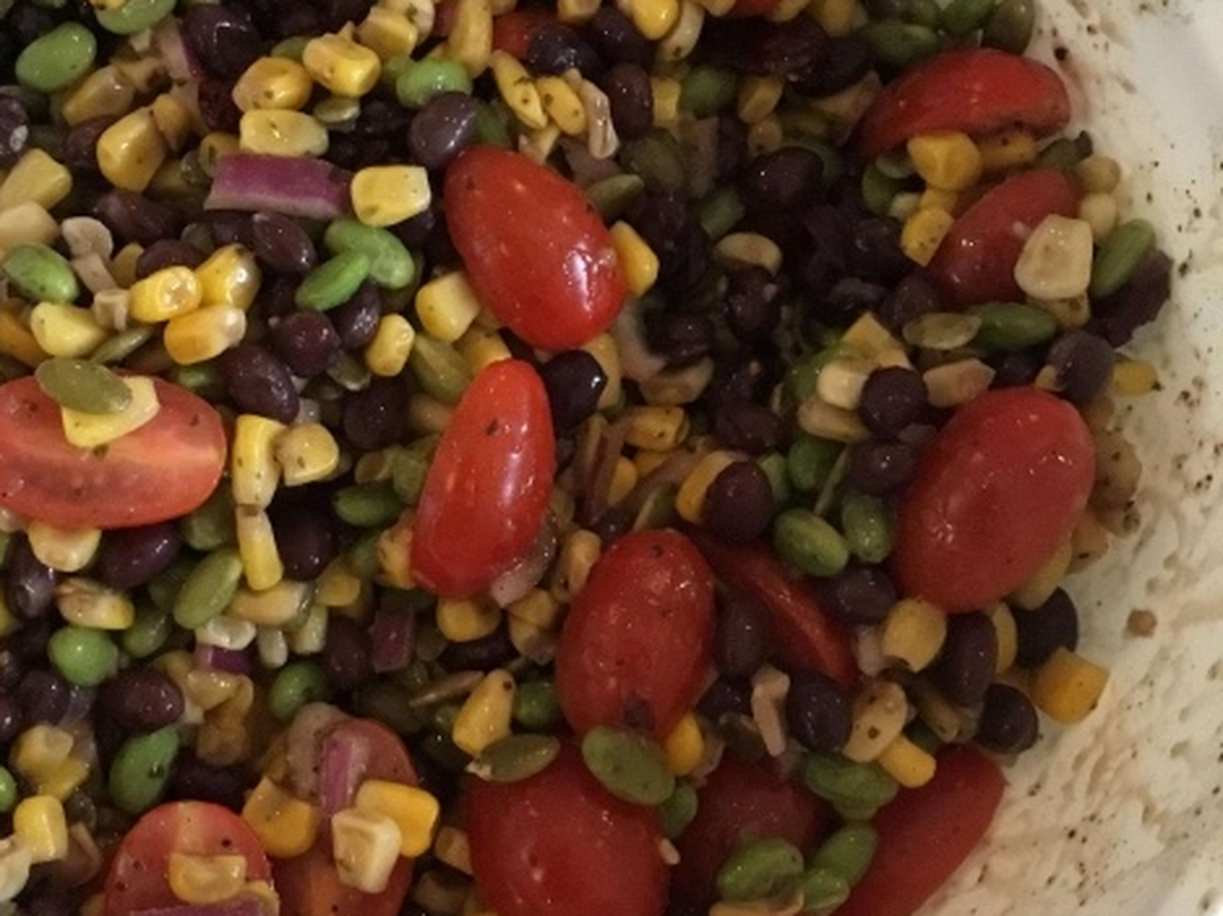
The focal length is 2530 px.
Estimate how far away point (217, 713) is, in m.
0.318
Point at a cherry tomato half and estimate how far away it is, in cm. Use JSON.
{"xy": [92, 478], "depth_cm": 30.1}
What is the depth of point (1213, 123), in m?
0.309
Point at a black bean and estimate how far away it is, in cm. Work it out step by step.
Pixel: (968, 658)
Endpoints: (958, 703), (976, 614)
Apparent size = √((976 - 958)² + (703 - 614)²) = 91 px
True size ≈ 1.1 cm
Depth = focal length · true size / apparent size = 2530 · 1.1 / 91 = 30.6 cm
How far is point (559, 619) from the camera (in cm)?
32.0
